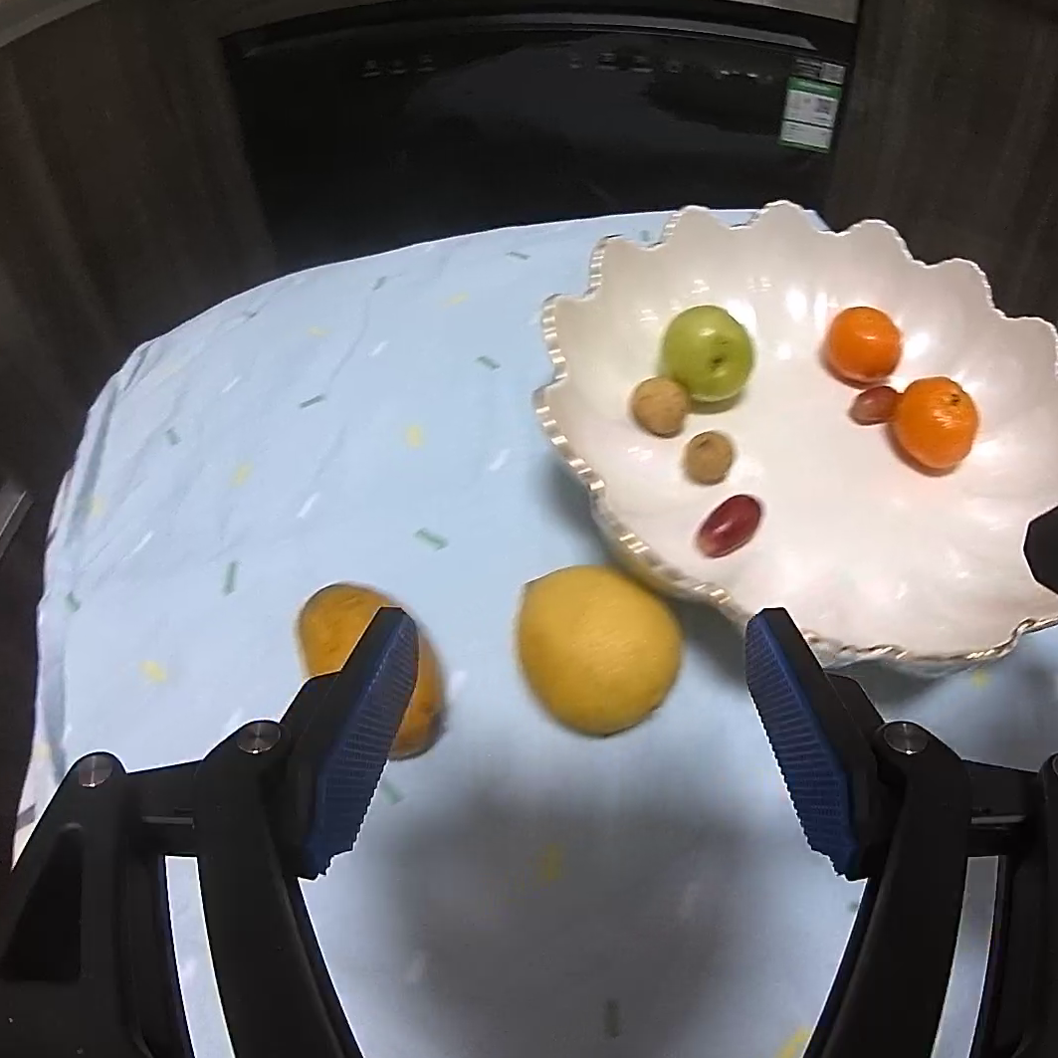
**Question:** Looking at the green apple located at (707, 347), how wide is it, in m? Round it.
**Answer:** 0.05m.

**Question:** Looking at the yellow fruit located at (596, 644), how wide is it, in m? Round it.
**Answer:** 0.05m.

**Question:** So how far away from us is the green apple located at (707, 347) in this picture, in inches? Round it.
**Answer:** 11in.

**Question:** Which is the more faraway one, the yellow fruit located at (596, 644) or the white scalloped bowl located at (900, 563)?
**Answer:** The white scalloped bowl.

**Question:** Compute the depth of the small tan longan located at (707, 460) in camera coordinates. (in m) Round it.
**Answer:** 0.27m.

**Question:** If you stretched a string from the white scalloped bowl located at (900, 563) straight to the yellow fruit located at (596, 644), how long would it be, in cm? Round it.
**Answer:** 15cm.

